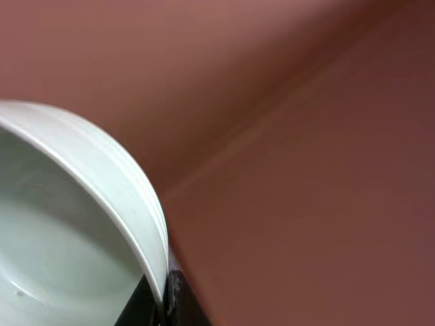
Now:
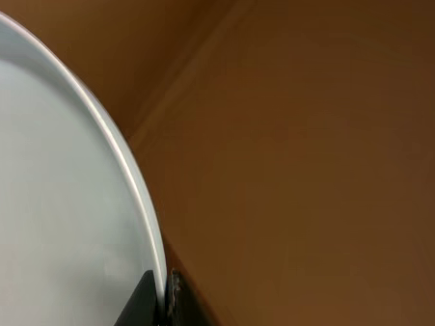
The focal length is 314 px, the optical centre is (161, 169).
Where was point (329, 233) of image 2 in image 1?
[379, 316]
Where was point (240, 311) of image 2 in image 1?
out of view
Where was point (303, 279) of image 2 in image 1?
out of view
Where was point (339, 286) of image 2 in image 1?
out of view
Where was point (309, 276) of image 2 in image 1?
out of view
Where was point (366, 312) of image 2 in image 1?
out of view
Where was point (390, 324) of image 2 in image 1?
out of view
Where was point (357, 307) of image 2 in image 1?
out of view
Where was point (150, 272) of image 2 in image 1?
on the gripper
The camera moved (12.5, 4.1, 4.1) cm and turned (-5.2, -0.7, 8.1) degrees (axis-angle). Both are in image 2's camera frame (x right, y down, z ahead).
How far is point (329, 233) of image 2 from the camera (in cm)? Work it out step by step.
In image 1: (379, 316)
Lens distortion: small
Corrected for the turn = (379, 316) rotated by (5.2, 0.7, -8.1) degrees = (394, 253)
Shift in x = 394 − 329 = 65 px
Pixels from centre = 394 − 161 = 233 px
Depth = (focal length × move right − pixels from centre × move ahead) ÷ shift = (314 × 12.5 − 233 × 4.1) ÷ 65 = (3925 − 955.3) ÷ 65 = 2969.7 ÷ 65 = 45.7 cm
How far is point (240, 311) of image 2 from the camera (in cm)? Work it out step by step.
In image 1: out of view, so can't triangulate
Depth ≈ 52.8 cm
